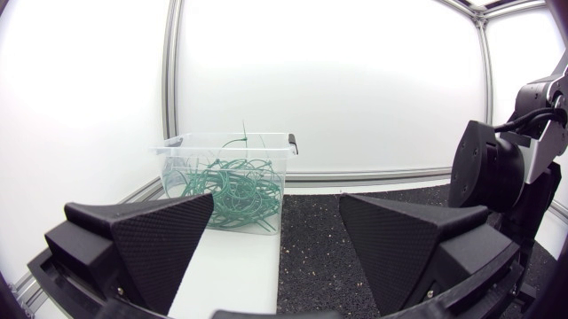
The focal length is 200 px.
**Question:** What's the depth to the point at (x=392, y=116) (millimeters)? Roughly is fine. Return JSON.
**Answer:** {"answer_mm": 589}

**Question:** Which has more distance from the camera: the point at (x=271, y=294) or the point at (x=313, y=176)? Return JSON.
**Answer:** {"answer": "point at (x=313, y=176)"}

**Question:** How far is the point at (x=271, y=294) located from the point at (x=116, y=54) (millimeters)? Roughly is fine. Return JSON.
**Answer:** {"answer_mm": 576}

